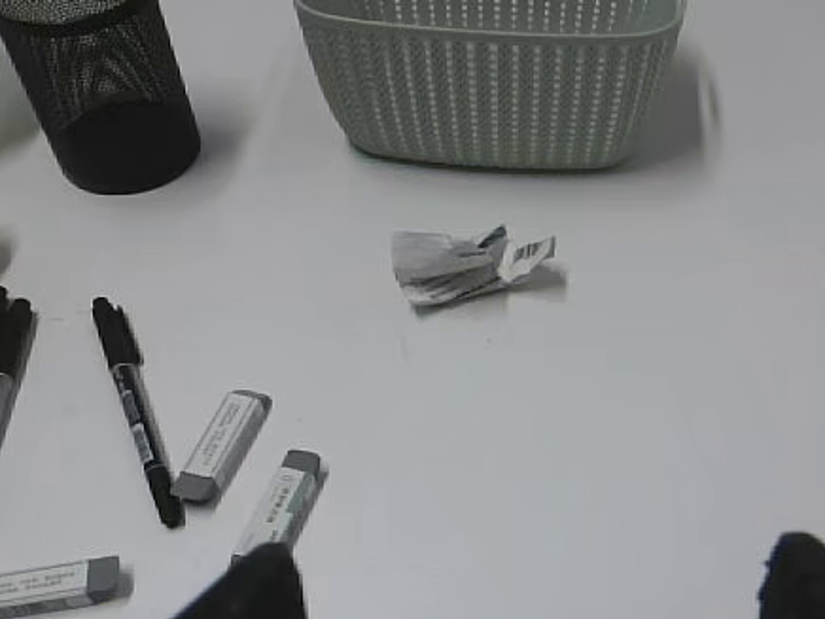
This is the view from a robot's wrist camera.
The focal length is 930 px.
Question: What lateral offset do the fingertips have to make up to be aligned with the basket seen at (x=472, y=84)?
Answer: Left: 2.6 cm

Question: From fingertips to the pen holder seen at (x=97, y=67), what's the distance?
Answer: About 43.5 cm

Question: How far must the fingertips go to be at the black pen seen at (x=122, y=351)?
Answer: About 35.7 cm

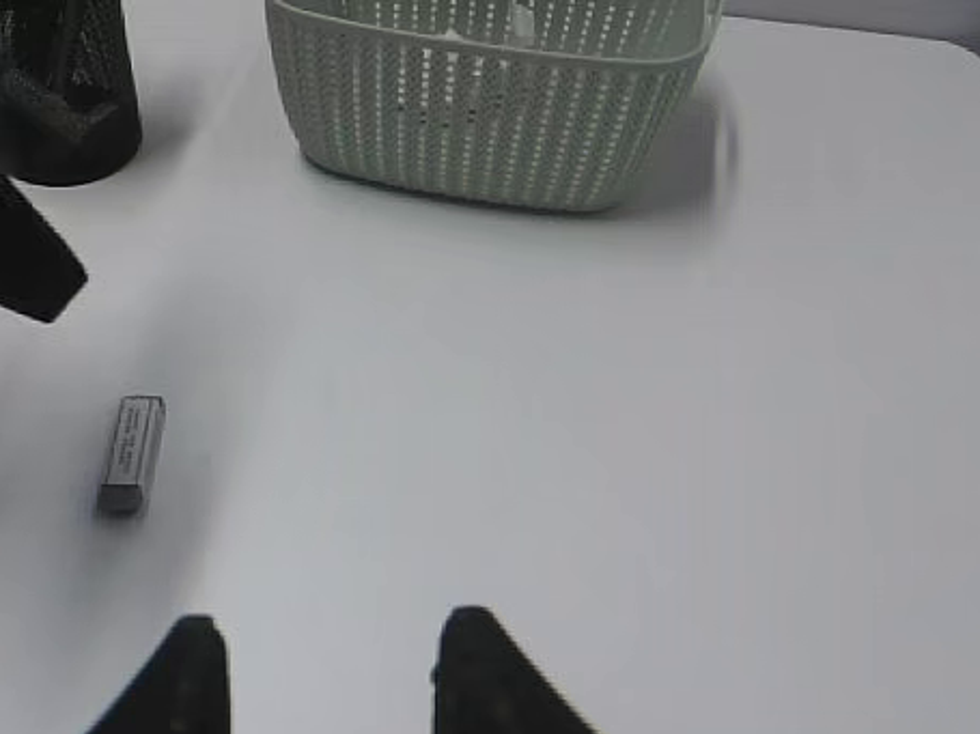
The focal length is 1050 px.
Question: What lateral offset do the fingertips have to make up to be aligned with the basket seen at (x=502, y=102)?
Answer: Right: 7.8 cm

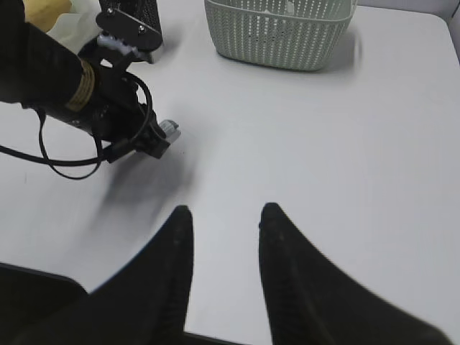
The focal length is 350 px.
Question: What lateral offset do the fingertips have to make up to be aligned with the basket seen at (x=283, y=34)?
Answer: Right: 7.8 cm

